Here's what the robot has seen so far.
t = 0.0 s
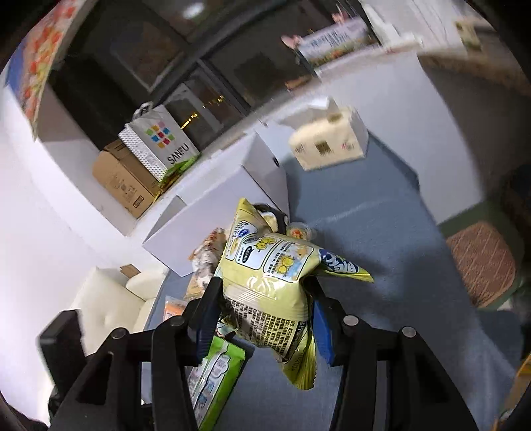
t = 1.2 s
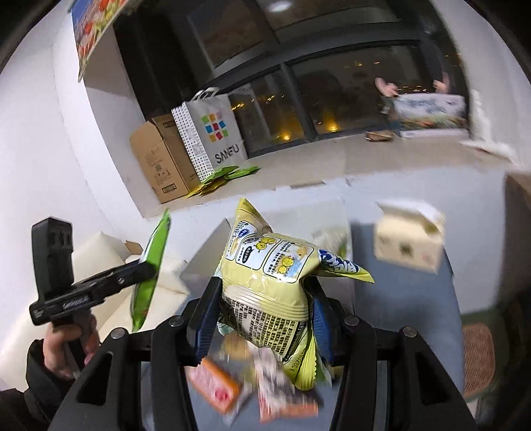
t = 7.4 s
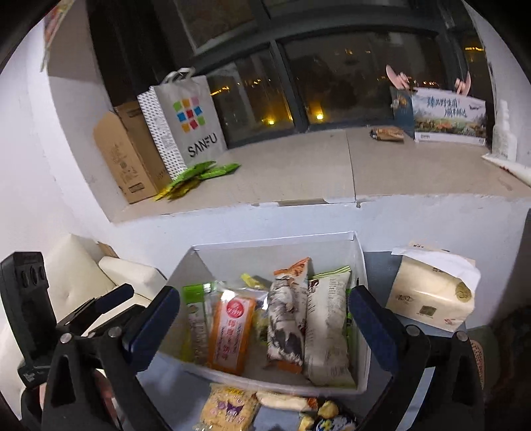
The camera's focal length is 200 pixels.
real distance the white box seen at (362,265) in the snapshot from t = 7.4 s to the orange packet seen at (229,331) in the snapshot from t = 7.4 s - 19.8 cm
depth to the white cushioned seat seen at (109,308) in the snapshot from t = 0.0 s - 99.1 cm
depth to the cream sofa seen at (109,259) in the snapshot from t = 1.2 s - 104.5 cm
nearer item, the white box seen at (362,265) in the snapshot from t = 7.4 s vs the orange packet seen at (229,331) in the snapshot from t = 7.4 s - The white box
